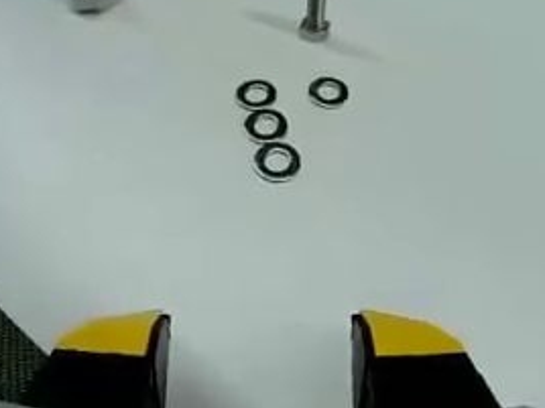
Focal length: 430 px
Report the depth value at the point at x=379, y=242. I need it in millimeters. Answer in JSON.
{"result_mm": 166}
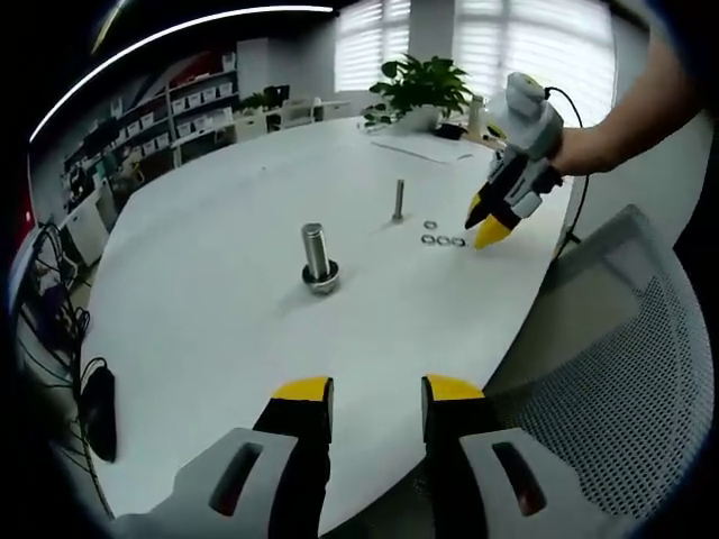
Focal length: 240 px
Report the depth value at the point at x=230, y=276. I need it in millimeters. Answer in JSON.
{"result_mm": 239}
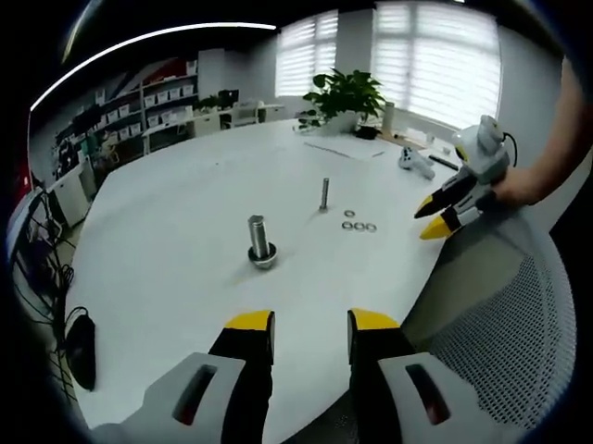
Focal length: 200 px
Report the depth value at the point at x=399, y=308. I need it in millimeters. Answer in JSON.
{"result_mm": 193}
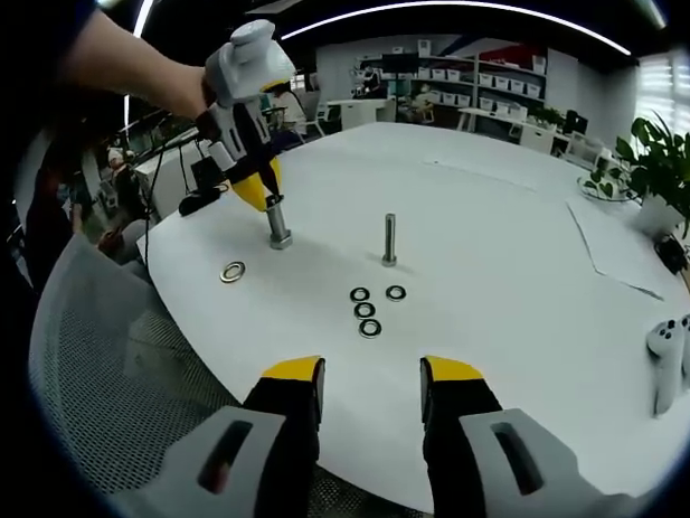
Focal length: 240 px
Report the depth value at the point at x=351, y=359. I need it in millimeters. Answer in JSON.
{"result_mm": 178}
